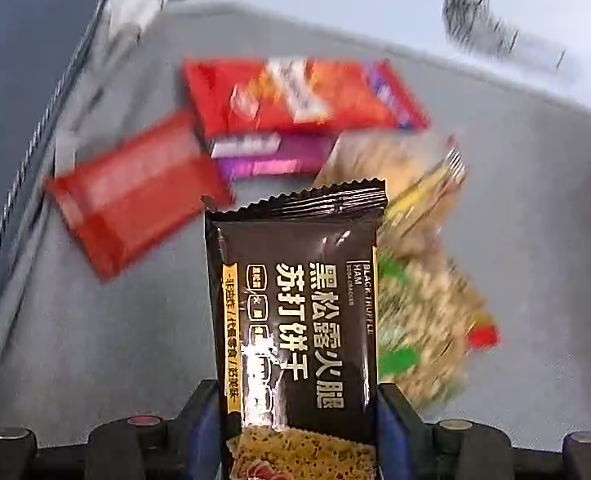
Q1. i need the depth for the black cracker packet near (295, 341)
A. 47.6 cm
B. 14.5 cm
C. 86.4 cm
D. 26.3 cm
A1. B

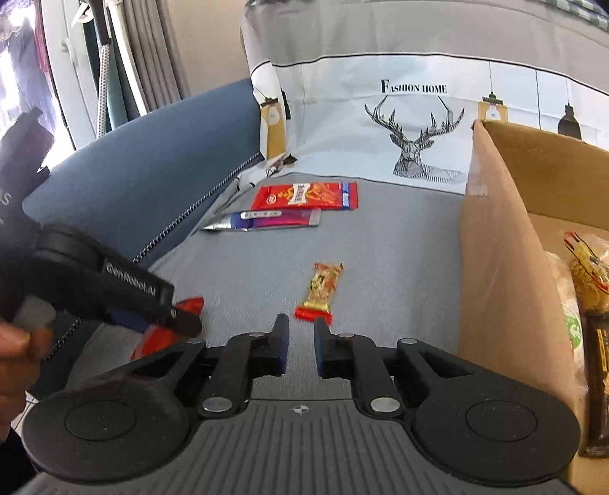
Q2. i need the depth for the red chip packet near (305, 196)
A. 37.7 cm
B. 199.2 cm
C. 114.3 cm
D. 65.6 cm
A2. A

